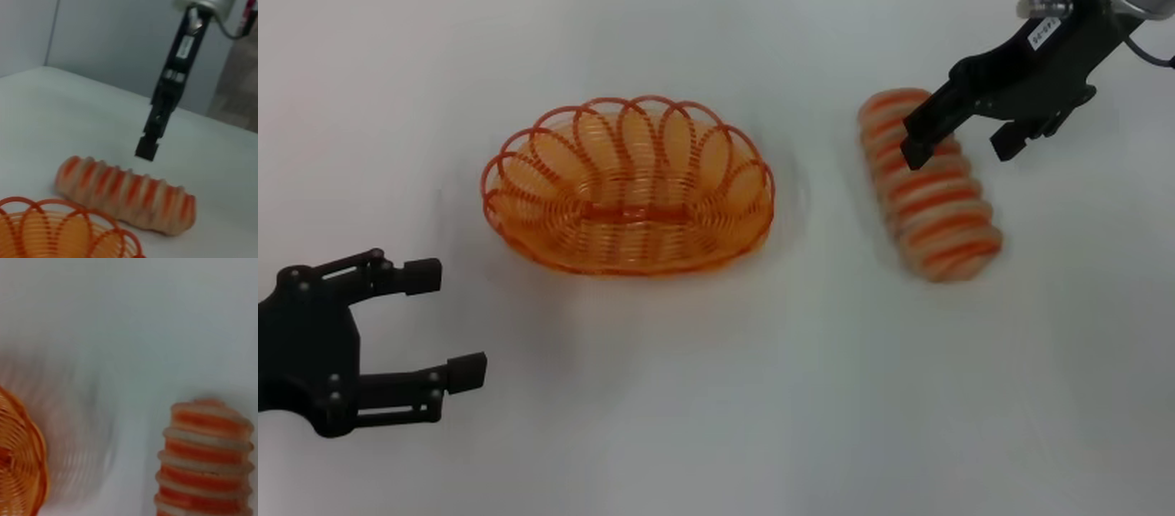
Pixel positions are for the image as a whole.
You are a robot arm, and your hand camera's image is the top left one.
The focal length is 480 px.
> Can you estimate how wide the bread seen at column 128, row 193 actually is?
0.048 metres.
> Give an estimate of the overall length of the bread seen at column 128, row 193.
0.134 metres.
